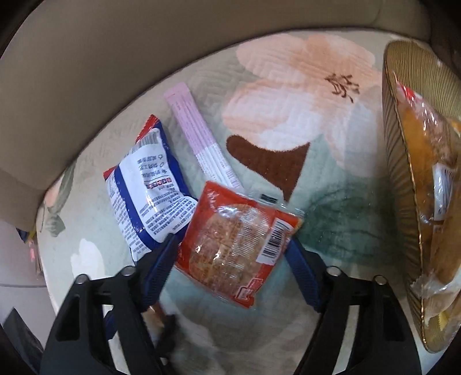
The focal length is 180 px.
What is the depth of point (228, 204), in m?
0.115
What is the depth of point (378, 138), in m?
0.118
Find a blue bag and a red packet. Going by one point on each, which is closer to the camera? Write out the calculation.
Blue bag: pixel (150, 187), depth ≈ 13.0 cm
Red packet: pixel (236, 239), depth ≈ 10.8 cm
Depths: 10.8 < 13.0
Closer to the camera: red packet
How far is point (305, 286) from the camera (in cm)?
7.7
